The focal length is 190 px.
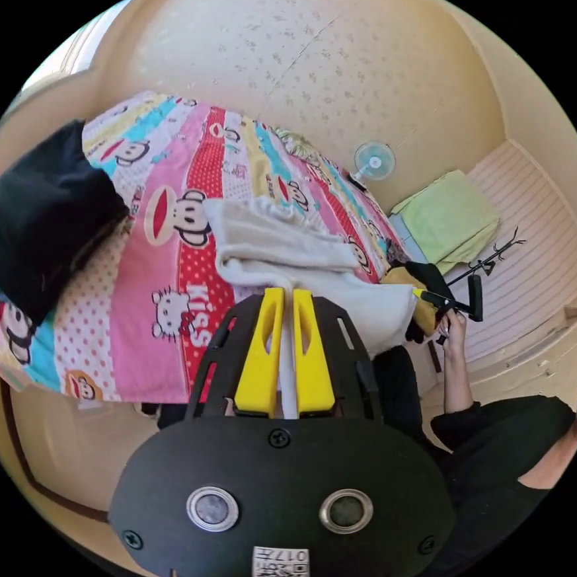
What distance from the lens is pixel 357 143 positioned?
1.320m

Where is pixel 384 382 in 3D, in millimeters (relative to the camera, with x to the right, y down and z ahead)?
(328, 316, 535)

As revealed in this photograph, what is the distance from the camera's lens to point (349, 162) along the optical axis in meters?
1.515

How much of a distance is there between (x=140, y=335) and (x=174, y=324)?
0.059m

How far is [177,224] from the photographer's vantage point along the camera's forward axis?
358mm

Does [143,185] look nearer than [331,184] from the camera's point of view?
Yes

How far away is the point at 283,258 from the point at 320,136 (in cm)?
147.6

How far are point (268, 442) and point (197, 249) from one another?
0.379 metres

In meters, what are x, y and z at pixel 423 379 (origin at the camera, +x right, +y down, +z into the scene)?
(1.837, 1.216, 1.938)

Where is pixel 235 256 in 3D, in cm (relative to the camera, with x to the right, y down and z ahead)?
(-10.7, -6.5, 36.8)

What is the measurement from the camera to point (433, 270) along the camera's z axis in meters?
0.845

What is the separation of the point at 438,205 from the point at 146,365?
8.952 ft

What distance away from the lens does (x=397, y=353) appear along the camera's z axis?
618 millimetres

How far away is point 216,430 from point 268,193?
0.672 meters

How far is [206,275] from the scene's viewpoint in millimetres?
331

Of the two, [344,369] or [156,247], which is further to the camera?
[156,247]

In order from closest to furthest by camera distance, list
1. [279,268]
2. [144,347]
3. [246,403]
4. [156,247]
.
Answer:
[246,403] → [144,347] → [156,247] → [279,268]

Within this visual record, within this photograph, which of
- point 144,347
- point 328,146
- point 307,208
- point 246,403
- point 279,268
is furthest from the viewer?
point 328,146

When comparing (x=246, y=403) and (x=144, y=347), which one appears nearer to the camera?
(x=246, y=403)

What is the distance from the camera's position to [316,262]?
49.7 centimetres

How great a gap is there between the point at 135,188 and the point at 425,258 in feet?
8.218

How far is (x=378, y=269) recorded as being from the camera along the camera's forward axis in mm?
804

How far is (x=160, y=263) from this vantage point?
0.967ft
